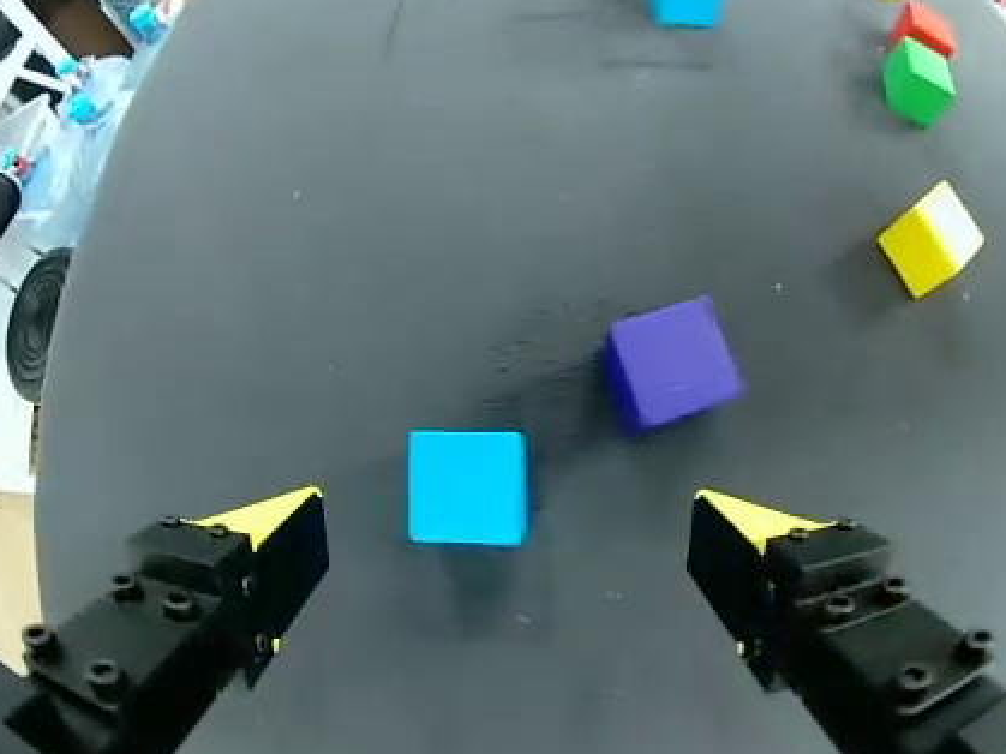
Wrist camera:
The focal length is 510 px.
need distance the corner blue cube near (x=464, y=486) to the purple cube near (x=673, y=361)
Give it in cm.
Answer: approximately 6.5 centimetres
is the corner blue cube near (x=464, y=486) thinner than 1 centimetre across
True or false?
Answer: false
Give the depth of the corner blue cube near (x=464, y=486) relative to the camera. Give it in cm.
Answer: approximately 12.6 centimetres
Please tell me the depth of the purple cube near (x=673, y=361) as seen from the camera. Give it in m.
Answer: approximately 0.131 metres
